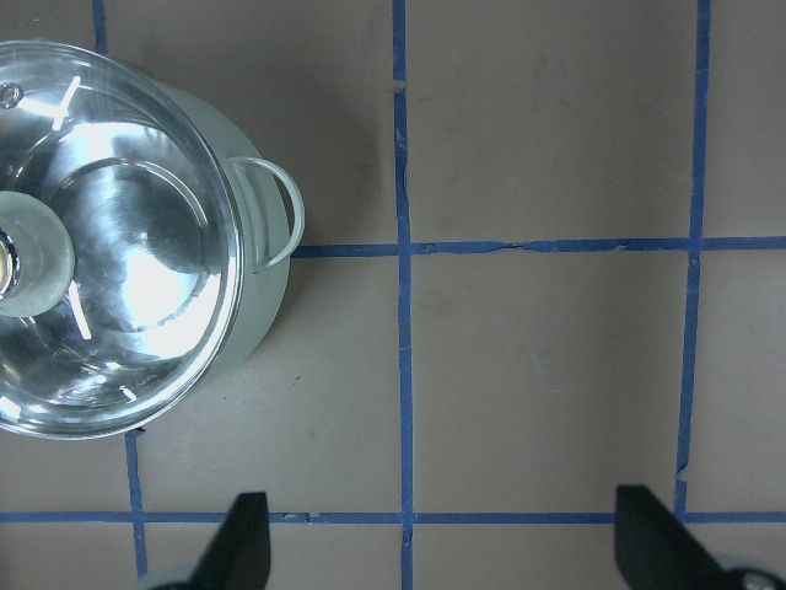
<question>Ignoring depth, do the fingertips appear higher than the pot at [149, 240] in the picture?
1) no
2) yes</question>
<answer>1</answer>
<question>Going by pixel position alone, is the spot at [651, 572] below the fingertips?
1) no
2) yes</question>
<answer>2</answer>
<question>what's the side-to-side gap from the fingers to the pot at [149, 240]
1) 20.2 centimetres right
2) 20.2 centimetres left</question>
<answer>2</answer>
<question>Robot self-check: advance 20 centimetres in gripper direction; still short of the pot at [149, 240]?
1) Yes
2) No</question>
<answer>1</answer>
